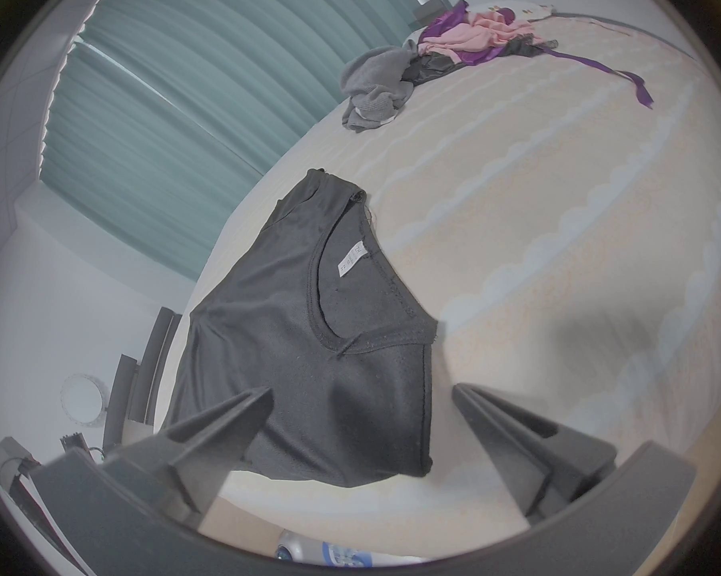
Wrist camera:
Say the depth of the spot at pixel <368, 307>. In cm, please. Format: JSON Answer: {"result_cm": 14.1}
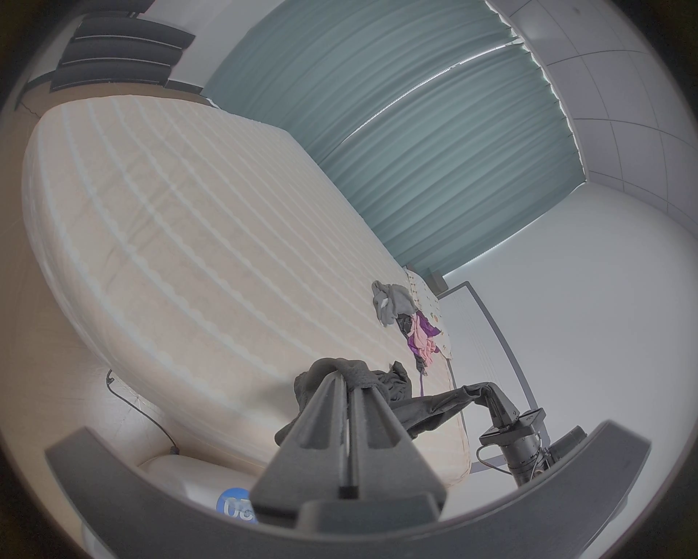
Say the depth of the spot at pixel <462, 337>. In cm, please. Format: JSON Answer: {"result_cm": 127.2}
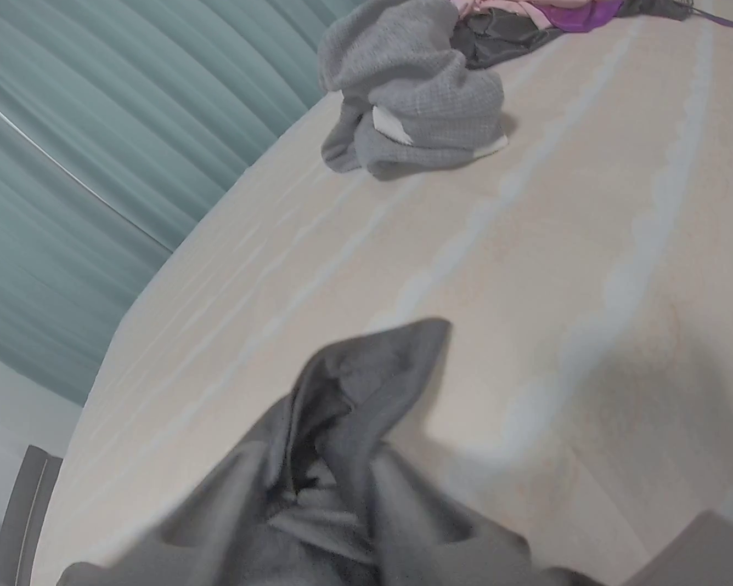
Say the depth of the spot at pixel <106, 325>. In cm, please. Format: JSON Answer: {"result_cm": 126.8}
